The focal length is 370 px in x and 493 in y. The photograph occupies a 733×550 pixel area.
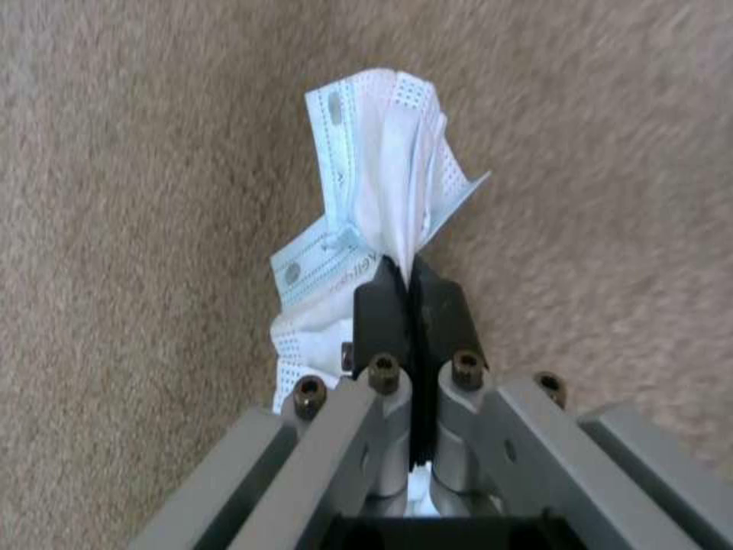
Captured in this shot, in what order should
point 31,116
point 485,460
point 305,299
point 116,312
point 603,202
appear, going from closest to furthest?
point 485,460
point 603,202
point 305,299
point 116,312
point 31,116

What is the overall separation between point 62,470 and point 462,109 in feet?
0.71

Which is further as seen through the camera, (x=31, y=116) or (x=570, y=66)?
(x=31, y=116)

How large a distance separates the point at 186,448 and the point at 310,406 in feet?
0.32

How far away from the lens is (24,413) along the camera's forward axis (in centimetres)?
18.4

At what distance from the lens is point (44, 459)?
6.99 inches

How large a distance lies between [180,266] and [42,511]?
111mm

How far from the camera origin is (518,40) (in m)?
0.14

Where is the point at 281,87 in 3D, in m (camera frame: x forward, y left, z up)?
(0.161, 0.037, 0.061)

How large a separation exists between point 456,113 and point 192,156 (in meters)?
0.12

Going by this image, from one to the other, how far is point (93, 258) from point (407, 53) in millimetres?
165

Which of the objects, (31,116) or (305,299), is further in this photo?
(31,116)

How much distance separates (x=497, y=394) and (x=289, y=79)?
5.14 inches

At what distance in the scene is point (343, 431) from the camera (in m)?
0.07

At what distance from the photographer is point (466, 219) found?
0.13 metres

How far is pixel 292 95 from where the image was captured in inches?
6.24

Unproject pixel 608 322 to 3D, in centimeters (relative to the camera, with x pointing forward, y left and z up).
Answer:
(11.9, -7.8, -1.2)

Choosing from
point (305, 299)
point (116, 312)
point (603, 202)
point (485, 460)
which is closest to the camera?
point (485, 460)

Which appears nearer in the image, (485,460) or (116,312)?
(485,460)

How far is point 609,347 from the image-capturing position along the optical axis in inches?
4.64

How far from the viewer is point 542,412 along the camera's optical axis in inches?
2.84

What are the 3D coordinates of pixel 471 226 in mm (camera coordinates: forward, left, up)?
(133, -37, 13)

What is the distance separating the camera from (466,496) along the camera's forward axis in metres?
0.10
